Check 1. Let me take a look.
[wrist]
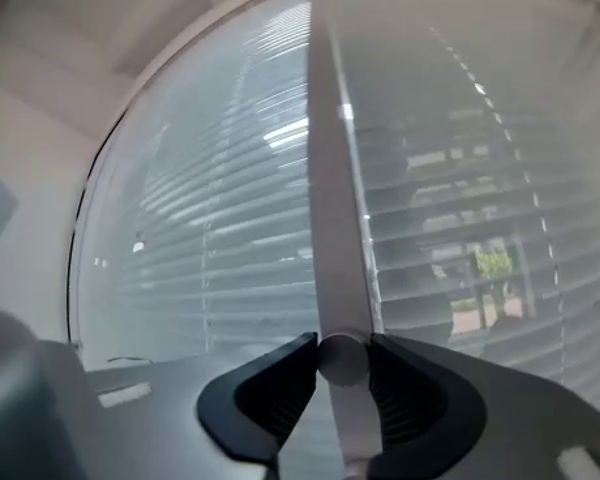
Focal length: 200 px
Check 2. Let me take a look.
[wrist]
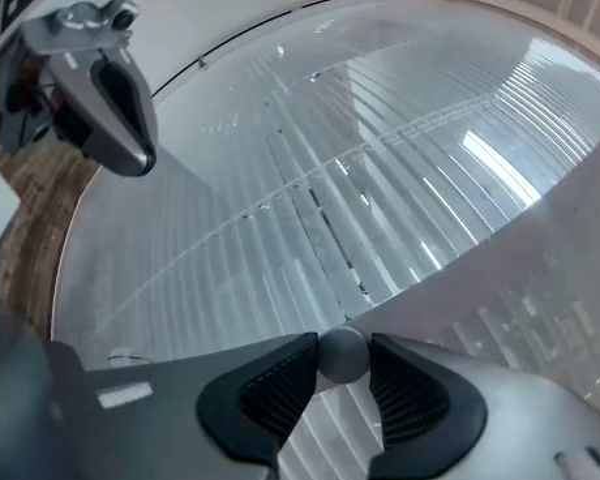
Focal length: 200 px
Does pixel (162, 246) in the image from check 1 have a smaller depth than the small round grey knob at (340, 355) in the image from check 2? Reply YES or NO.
NO
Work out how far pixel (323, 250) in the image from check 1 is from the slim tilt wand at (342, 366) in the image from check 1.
Approx. 66mm
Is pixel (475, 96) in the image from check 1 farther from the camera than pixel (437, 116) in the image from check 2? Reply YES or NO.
NO
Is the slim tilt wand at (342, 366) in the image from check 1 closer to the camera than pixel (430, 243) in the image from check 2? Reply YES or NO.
YES
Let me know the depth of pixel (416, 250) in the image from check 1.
Approx. 122mm
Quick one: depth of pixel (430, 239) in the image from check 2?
Approx. 132mm
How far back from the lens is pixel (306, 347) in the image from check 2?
Approx. 89mm
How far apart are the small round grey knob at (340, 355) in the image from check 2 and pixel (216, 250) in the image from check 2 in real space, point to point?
Approx. 187mm
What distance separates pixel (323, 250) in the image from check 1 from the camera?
Approx. 114mm
